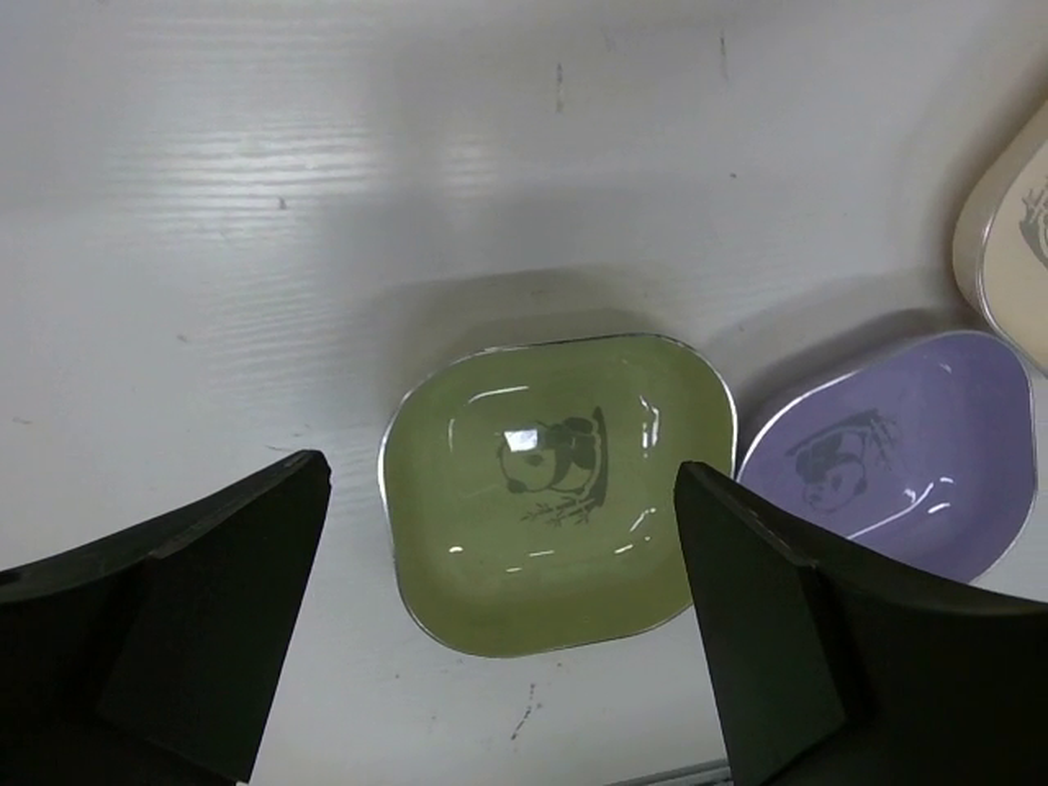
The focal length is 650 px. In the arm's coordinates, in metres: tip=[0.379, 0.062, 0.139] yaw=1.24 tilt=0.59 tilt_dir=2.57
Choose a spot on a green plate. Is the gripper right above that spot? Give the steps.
Green plate: at (529, 462)
Spot straight below the gripper: (467, 361)
Gap right in the image: about 0.029 m
Gap up in the image: about -0.053 m
Image right, in the arm's axes = (cos(yaw), sin(yaw)) = (cos(1.24), sin(1.24)) = (0.325, 0.946)
Image up, in the arm's axes = (-sin(yaw), cos(yaw)) = (-0.946, 0.325)
Move = gap right * image right + gap up * image up = 0.029 * (0.325, 0.946) + (-0.053) * (-0.946, 0.325) = (0.060, 0.010) m
Target = tip + move = (0.379, 0.062) + (0.060, 0.010) = (0.439, 0.072) m
Length of the move = sqrt(0.060^2 + 0.010^2) = 0.061 m
Lined up (within 0.02 m)? 0.061 >= 0.02, so no
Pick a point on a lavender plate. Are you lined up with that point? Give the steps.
Lavender plate: at (907, 454)
Spot straight below the gripper: (467, 361)
Gap right in the image: about 0.224 m
Gap up in the image: about -0.063 m
Image right, in the arm's axes = (cos(yaw), sin(yaw)) = (cos(1.24), sin(1.24)) = (0.325, 0.946)
Image up, in the arm's axes = (-sin(yaw), cos(yaw)) = (-0.946, 0.325)
Move = gap right * image right + gap up * image up = 0.224 * (0.325, 0.946) + (-0.063) * (-0.946, 0.325) = (0.132, 0.191) m
Target = tip + move = (0.379, 0.062) + (0.132, 0.191) = (0.511, 0.253) m
Length of the move = sqrt(0.132^2 + 0.191^2) = 0.232 m
Lined up (within 0.02 m)? 0.232 >= 0.02, so no
